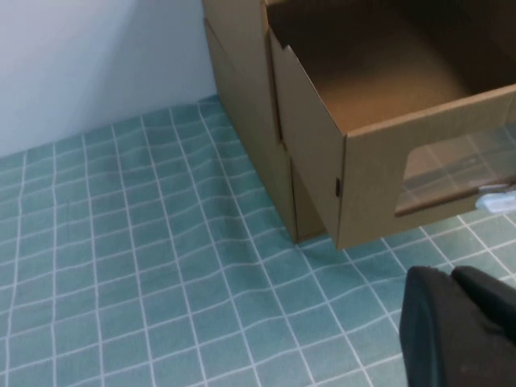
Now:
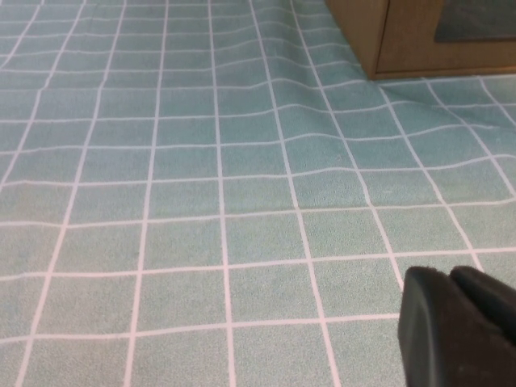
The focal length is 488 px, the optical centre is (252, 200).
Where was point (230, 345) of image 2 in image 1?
out of view
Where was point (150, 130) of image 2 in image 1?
out of view
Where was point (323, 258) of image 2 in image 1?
out of view
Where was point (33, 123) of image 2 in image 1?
out of view
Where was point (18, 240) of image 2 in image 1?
out of view
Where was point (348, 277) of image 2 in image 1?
out of view
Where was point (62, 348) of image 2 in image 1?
out of view
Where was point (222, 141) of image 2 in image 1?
out of view
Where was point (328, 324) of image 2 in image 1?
out of view
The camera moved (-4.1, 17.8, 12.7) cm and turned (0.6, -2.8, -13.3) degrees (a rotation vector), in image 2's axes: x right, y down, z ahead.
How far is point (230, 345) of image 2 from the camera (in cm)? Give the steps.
In image 1: out of view, so can't triangulate
Estimated depth ≈ 13.0 cm
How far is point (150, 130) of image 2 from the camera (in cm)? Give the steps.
In image 1: out of view, so can't triangulate
Estimated depth ≈ 20.8 cm
